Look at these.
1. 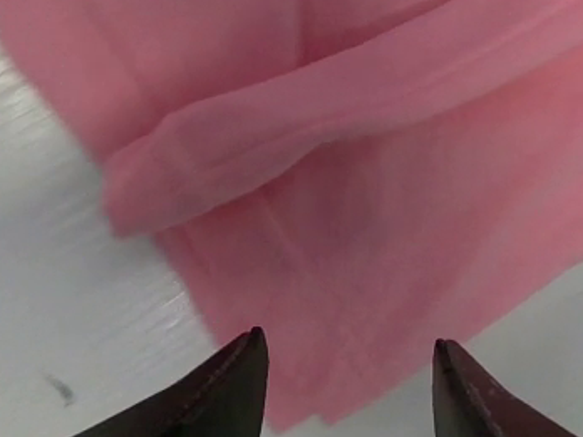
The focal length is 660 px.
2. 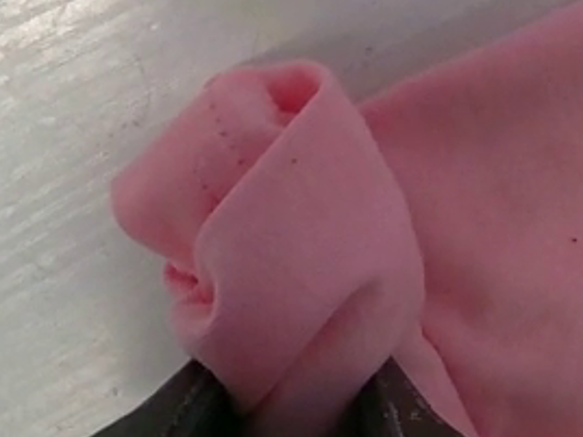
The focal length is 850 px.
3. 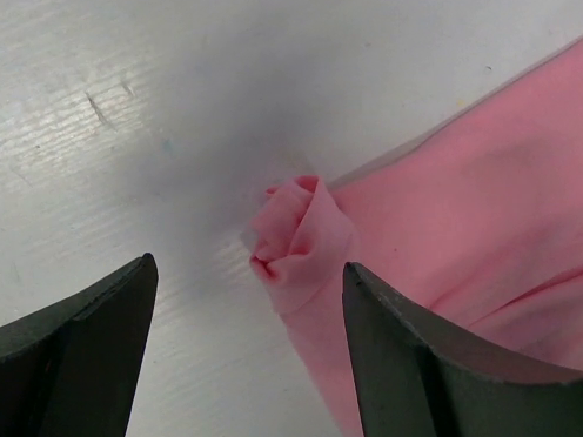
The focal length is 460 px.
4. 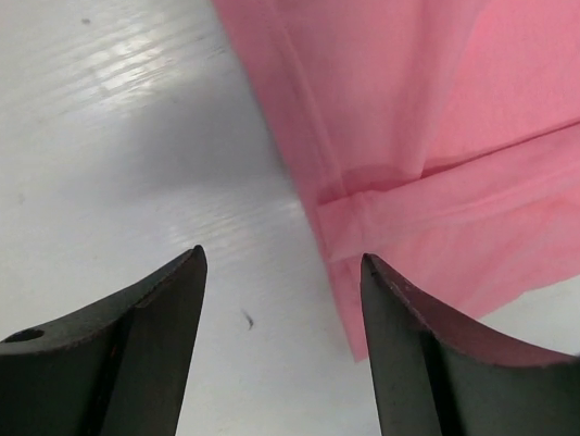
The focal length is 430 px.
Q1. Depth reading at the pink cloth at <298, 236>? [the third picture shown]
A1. About 0.219 metres.

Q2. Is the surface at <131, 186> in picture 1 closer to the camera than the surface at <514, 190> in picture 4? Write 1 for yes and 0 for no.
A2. 1

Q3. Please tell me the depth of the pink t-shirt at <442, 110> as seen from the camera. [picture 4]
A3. About 0.195 metres.

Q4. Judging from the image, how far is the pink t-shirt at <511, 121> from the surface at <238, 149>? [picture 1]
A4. About 0.081 metres.

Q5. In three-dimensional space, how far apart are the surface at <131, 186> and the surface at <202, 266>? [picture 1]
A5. About 0.035 metres.

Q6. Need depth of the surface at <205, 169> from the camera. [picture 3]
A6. About 0.212 metres.

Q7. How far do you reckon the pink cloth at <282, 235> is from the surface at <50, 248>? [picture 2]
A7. About 0.050 metres.

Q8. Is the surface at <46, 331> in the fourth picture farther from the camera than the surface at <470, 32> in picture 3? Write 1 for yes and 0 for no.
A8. 0

